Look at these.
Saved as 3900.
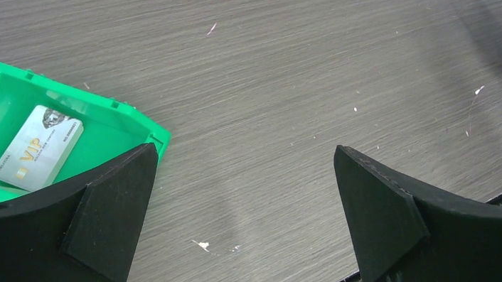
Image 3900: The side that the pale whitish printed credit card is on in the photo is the left.
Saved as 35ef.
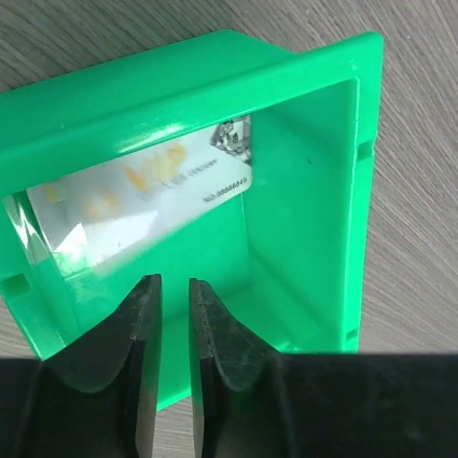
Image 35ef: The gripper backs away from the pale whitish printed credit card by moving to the right.
